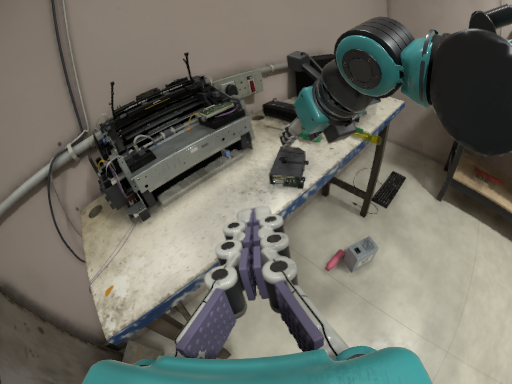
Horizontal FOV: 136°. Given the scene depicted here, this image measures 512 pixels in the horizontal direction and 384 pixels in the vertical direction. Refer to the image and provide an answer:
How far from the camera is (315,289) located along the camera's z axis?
3.148ft

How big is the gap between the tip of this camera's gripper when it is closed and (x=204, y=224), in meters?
0.243

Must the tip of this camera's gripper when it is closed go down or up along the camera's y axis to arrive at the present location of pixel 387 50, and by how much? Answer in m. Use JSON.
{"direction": "up", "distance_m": 0.133}

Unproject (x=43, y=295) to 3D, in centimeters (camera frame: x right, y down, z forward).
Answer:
(-73.2, 35.6, 41.7)

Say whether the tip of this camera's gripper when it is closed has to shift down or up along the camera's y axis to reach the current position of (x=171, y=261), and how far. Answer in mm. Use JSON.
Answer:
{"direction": "down", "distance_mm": 85}

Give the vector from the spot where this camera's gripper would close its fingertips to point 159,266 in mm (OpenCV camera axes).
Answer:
(-156, 94, 164)

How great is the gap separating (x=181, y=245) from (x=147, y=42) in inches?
19.63

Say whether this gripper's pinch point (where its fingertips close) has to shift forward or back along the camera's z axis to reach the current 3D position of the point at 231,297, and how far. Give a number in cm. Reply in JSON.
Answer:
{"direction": "back", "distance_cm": 6.2}

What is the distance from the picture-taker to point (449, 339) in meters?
0.558

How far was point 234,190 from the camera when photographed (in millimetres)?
430

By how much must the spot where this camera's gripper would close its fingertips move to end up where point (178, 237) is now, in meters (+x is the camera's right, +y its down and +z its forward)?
(-0.135, 0.052, 0.207)

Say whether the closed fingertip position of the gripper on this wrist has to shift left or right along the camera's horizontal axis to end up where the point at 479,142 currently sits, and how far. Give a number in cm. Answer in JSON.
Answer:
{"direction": "right", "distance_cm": 14.3}

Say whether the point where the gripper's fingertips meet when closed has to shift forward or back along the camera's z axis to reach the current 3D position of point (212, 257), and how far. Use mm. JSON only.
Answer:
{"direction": "forward", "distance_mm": 169}

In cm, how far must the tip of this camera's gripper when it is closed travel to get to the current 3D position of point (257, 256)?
4.8

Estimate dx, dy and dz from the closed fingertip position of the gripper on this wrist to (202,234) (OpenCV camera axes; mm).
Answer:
(-91, 45, 206)

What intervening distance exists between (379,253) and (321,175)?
0.904m

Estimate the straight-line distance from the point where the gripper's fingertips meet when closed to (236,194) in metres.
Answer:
0.276

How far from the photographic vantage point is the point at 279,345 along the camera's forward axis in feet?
2.546

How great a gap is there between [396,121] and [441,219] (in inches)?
41.96

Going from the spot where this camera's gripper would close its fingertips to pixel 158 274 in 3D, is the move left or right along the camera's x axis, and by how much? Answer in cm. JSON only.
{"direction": "left", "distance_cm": 15.4}
